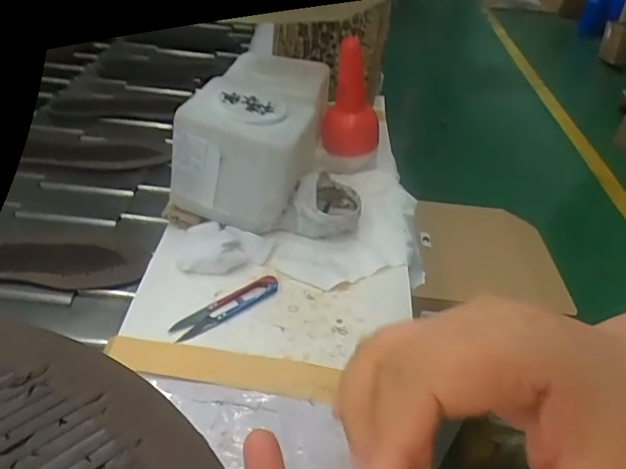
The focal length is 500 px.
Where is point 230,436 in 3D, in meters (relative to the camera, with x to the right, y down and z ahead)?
(-0.059, 0.145, 0.360)

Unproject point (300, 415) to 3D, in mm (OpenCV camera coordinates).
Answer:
(-9, 136, 376)

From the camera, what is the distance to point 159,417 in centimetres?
19.9

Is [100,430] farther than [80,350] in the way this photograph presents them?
No

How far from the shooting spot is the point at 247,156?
1.489 feet

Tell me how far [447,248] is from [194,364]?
21.34 inches

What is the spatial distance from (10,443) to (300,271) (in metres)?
0.323

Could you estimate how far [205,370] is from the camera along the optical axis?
39.3 centimetres

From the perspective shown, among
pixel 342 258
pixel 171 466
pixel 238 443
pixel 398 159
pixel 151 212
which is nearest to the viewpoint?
pixel 171 466

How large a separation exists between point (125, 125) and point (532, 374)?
705 millimetres

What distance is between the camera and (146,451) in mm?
189

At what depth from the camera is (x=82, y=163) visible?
2.235ft

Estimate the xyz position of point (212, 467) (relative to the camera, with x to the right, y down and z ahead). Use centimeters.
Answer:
(-3.9, 9.0, 19.3)

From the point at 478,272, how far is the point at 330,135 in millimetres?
400

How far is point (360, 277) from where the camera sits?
1.607 feet

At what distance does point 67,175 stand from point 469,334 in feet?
2.053

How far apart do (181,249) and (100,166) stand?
10.64 inches

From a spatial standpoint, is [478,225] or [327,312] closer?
[327,312]

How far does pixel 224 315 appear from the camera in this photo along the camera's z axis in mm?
434

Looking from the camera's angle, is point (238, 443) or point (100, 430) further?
point (238, 443)

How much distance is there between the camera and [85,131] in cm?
74.6

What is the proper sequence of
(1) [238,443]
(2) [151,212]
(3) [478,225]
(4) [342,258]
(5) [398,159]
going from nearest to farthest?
(1) [238,443] → (4) [342,258] → (2) [151,212] → (3) [478,225] → (5) [398,159]

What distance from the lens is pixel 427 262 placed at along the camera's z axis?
840 mm
